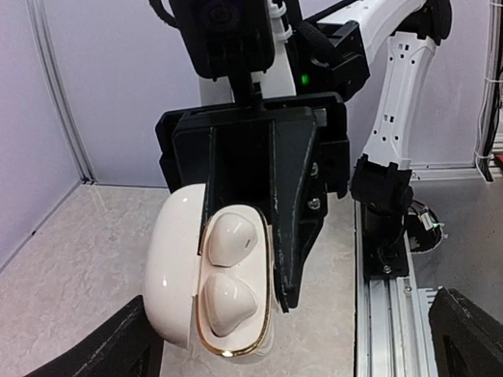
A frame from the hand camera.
Question: The charging case located at [186, 285] moves left: farther from gripper?
Answer: Yes.

Question: If the gripper's fingertips can travel only 4 centimetres, is the earbud located at [230, 302] out of reach?
Answer: No.

Question: Based on this camera view, which vertical direction (down or up) increases the gripper's clearance from the charging case located at [186, 285]?
Answer: down

